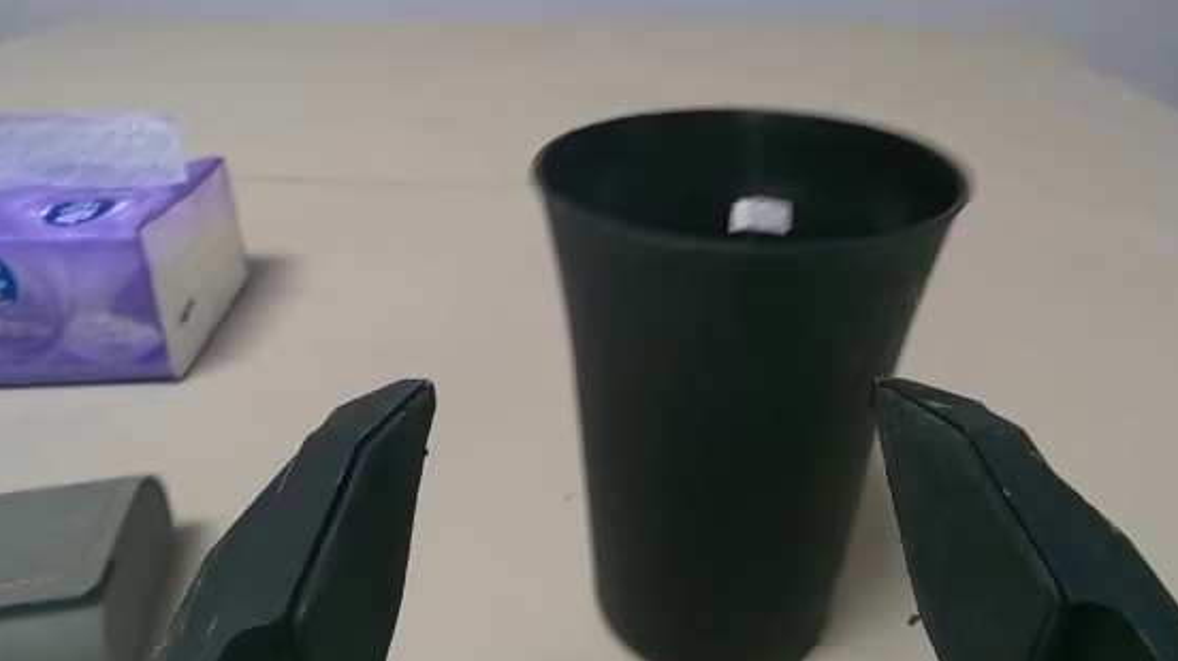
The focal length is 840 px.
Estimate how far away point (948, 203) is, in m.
0.148
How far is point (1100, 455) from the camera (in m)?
0.271
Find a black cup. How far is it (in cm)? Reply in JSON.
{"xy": [750, 252], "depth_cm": 13.0}
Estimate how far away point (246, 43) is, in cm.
96.1
